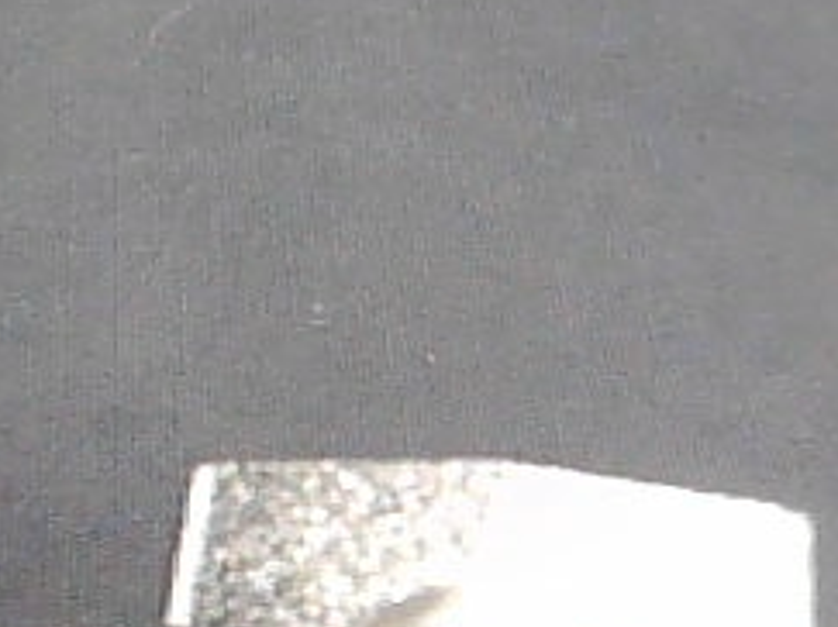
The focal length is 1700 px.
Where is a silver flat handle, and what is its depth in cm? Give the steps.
Position in the image: (494, 566)
Edge pixels: (181, 530), (812, 590)
Apparent size = √((812 - 181)² + (590 - 530)²) = 634 px
Physical size ≈ 5.0 cm
Distance = focal length · physical size / apparent size = 1700 · 5.0 / 634 = 13.4 cm
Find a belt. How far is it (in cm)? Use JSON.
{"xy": [512, 15], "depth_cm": 60.6}
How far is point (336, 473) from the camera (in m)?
0.135
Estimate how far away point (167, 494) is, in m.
0.483
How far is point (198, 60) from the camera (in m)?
0.591
